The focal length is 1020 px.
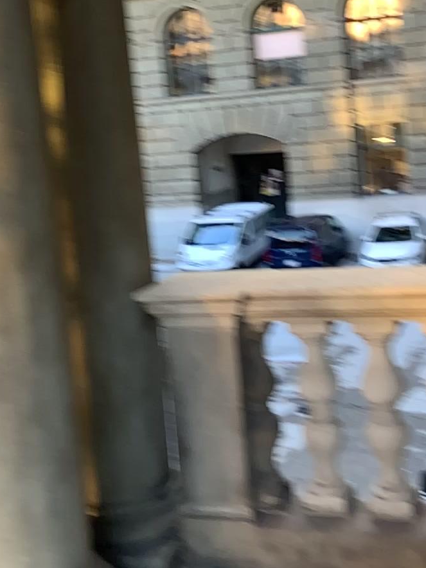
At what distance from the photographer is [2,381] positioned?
3035 millimetres

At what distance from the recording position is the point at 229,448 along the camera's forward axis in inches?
142

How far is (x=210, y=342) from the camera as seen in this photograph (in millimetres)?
3507

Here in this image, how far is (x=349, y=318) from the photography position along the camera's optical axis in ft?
11.2

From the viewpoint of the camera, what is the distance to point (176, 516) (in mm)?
3738

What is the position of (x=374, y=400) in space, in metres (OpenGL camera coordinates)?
(0.54, -0.38, -3.48)

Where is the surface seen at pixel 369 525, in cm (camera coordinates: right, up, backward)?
(52, -80, -355)

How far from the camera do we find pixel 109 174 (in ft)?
11.8

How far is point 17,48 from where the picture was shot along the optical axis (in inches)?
116

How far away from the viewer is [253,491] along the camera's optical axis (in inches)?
146

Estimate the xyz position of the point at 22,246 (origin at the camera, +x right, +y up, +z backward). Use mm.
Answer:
(-559, 111, -3006)

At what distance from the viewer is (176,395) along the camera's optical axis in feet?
12.0
